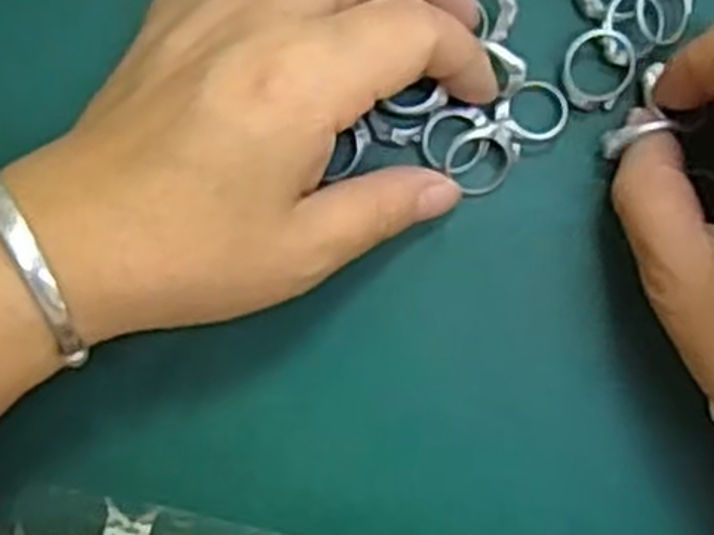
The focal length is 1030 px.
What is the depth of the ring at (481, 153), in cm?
29.4
